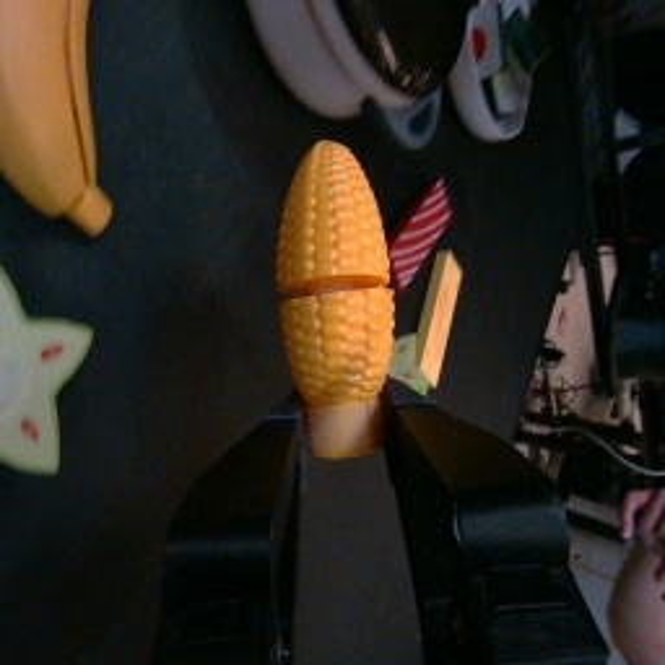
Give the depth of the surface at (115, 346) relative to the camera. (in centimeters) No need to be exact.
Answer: ~16 cm
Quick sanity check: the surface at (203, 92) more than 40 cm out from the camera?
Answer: nope
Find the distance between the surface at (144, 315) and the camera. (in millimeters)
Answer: ~169 mm
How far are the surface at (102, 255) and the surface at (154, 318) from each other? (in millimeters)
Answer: ~27 mm
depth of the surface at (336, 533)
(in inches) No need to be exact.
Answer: ~10 in
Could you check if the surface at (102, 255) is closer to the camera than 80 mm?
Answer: nope
